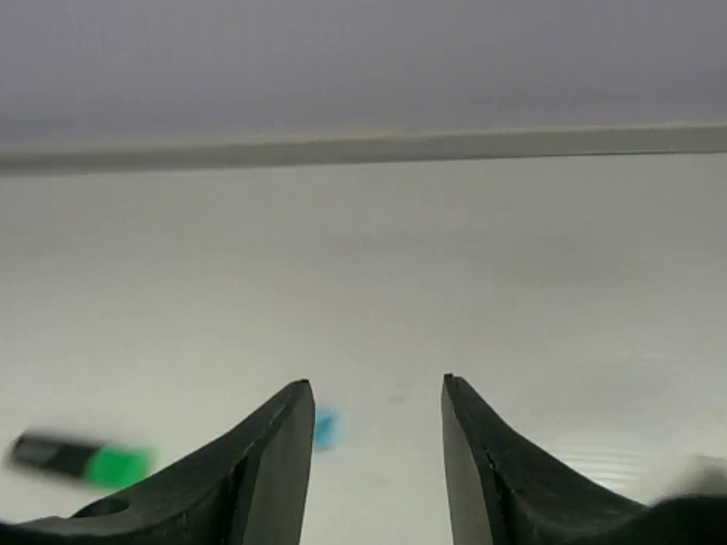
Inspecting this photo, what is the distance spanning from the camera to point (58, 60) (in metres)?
0.55

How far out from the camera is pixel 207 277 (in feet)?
1.50

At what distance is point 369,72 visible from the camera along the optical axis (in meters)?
0.47

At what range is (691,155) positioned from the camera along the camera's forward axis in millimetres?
403

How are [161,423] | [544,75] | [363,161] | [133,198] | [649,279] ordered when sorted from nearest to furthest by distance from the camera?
[649,279] < [161,423] < [544,75] < [363,161] < [133,198]

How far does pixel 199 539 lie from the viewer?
0.06 m

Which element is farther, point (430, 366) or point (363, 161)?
point (363, 161)

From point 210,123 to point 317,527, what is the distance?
0.38 metres

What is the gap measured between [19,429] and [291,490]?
15.39 inches

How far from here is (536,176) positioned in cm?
42.7

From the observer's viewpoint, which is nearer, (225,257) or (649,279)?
(649,279)

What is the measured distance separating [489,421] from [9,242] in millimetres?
543

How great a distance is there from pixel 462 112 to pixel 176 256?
24.9 centimetres

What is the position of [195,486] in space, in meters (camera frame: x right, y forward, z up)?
(-0.023, 0.082, -0.029)

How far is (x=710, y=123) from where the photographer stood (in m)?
0.42

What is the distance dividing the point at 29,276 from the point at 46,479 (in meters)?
0.18

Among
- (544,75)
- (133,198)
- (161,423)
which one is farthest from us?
(133,198)

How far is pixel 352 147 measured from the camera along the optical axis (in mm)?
494

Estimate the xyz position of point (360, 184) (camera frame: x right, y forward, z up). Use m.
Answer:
(-0.002, 0.467, 0.066)

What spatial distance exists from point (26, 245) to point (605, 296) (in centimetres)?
46.7

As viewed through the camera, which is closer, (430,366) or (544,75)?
(430,366)

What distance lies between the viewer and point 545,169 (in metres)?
0.43

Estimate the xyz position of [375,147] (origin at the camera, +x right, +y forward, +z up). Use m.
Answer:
(0.010, 0.488, 0.098)
